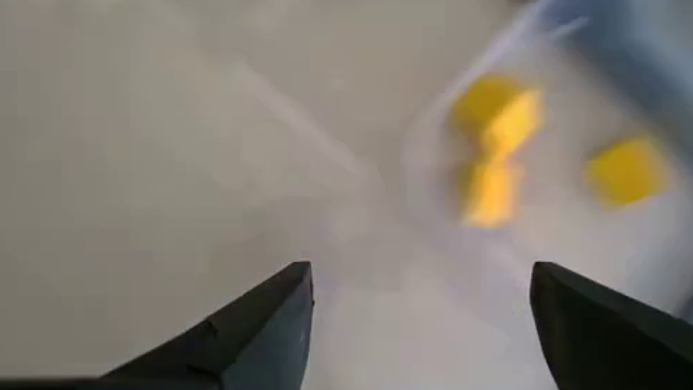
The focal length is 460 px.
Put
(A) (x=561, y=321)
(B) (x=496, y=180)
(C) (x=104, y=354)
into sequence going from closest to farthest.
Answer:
1. (A) (x=561, y=321)
2. (C) (x=104, y=354)
3. (B) (x=496, y=180)

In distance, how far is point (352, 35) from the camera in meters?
0.249

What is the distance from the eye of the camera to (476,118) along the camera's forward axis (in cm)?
23.7

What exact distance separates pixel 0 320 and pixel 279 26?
0.195 meters

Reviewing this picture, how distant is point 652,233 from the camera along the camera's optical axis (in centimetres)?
25.8

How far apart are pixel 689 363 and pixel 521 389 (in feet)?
0.695

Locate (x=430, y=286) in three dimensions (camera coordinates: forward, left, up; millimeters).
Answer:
(242, -46, -49)

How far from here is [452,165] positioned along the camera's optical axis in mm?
249

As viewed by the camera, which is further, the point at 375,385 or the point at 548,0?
the point at 548,0

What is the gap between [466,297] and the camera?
0.244m

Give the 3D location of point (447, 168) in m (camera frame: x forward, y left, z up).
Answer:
(0.248, -0.056, 0.015)

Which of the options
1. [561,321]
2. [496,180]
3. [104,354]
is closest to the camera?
[561,321]

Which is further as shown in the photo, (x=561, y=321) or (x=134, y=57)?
(x=134, y=57)

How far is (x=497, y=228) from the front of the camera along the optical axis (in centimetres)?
24.9

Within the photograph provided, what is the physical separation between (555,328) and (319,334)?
0.532ft

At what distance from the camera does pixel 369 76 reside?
24.8 centimetres

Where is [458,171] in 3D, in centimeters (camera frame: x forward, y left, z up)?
(24.9, -6.2, 1.3)

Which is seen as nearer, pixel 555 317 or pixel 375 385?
pixel 555 317

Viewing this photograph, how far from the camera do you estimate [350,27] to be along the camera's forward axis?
9.81 inches

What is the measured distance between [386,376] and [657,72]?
0.242m

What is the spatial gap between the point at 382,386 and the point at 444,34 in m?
0.195

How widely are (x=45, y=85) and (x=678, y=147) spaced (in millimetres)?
350

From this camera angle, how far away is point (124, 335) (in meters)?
0.224
